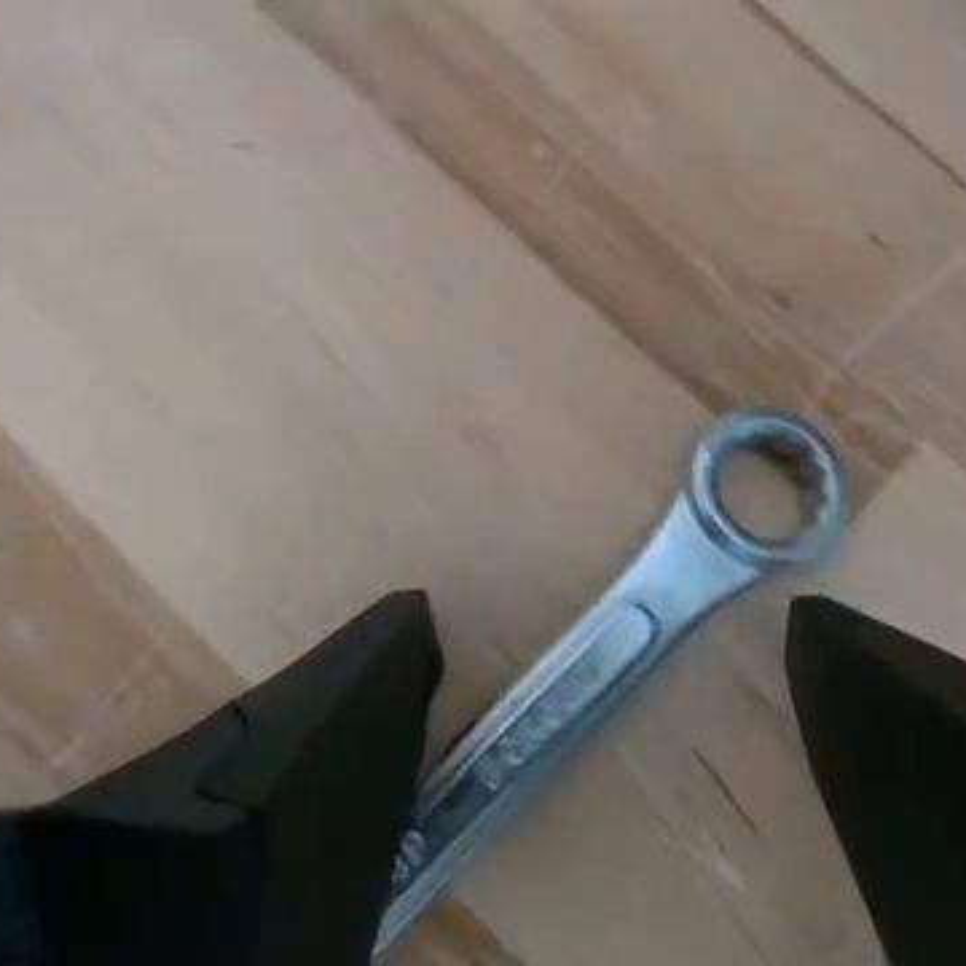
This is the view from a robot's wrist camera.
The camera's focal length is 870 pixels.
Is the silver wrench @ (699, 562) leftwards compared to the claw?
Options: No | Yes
No

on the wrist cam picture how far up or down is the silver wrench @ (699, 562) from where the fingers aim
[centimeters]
Up 1.0 cm.

